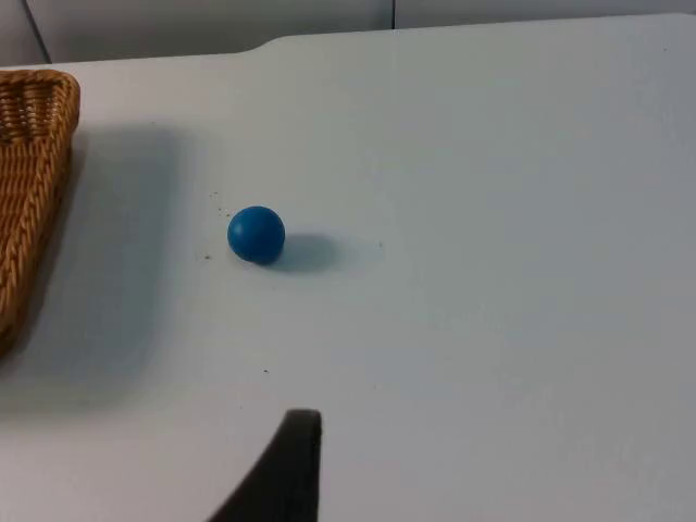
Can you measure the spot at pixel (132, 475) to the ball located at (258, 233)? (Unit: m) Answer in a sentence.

The distance from the spot at pixel (132, 475) to the ball located at (258, 233) is 0.174 meters.

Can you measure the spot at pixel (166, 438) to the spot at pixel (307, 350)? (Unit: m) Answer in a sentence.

The distance from the spot at pixel (166, 438) to the spot at pixel (307, 350) is 0.102 meters.

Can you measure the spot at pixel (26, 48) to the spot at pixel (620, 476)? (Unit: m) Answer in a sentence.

The distance from the spot at pixel (26, 48) to the spot at pixel (620, 476) is 0.771 meters.

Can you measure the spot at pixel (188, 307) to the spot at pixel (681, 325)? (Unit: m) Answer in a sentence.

The distance from the spot at pixel (188, 307) to the spot at pixel (681, 325) is 0.333 meters.

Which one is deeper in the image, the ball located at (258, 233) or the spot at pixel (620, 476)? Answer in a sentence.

Out of the spot at pixel (620, 476) and the ball located at (258, 233), the one further from the camera is the ball located at (258, 233).

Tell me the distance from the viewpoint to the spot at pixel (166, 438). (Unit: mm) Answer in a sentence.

In this image, the depth of the spot at pixel (166, 438) is roughly 396 millimeters.

